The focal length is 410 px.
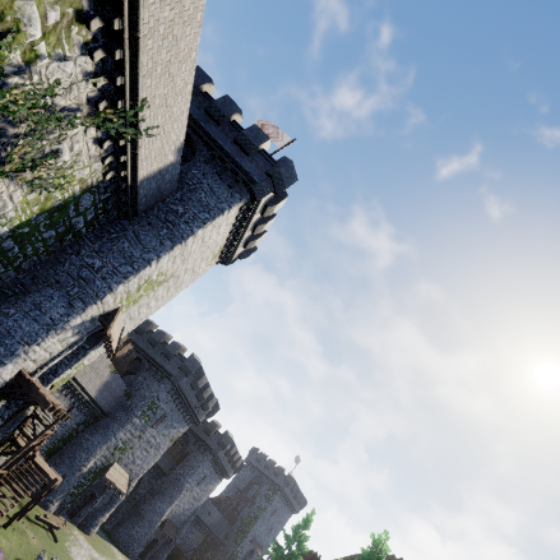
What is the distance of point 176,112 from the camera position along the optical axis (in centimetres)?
1642

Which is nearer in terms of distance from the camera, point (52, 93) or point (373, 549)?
point (52, 93)

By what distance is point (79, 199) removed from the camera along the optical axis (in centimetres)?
1736

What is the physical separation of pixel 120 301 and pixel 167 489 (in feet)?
139

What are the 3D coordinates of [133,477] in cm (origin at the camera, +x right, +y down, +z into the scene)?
(-1533, 2070, 4520)

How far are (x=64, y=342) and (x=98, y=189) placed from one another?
25.0 ft

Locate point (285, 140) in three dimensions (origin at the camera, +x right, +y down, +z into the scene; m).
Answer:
(0.41, -9.94, 28.58)

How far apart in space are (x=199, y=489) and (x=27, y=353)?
1925 inches

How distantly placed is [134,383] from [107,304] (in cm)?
2507

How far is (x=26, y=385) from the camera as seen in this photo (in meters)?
18.3

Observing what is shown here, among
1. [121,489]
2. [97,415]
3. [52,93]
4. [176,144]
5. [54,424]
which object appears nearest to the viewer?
[52,93]

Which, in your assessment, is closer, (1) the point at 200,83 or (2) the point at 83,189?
(2) the point at 83,189

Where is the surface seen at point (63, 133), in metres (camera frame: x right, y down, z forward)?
(-6.81, -4.69, 13.25)

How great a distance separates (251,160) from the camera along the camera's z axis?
24.1 m

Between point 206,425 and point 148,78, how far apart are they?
2114 inches

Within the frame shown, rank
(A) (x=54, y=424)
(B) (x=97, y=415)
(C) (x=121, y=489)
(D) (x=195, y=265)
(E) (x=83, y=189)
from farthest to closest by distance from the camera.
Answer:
(C) (x=121, y=489)
(B) (x=97, y=415)
(D) (x=195, y=265)
(A) (x=54, y=424)
(E) (x=83, y=189)

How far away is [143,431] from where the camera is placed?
1686 inches

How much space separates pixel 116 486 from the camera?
42.1m

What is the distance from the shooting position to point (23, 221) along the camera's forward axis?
15.9m

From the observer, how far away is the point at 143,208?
831 inches

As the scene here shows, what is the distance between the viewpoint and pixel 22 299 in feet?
59.8

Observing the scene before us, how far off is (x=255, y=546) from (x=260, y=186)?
246 ft

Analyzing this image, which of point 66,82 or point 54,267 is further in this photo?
point 54,267
